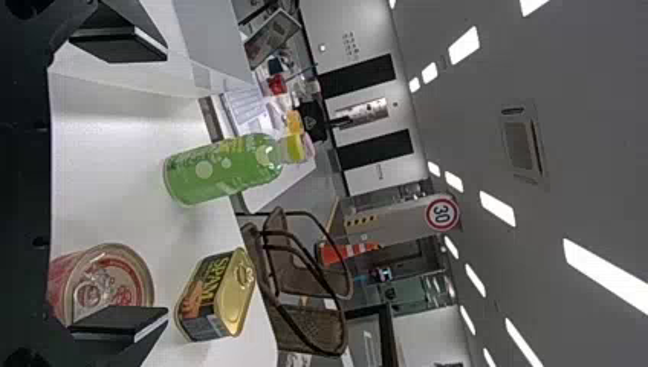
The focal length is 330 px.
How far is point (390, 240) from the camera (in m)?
5.136
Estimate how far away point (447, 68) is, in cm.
514.1
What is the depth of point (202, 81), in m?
0.391
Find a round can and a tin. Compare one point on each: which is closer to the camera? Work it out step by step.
Round can: at (113, 277), depth ~ 23.6 cm
Tin: at (216, 297), depth ~ 32.6 cm
Depths: 23.6 < 32.6
Closer: round can
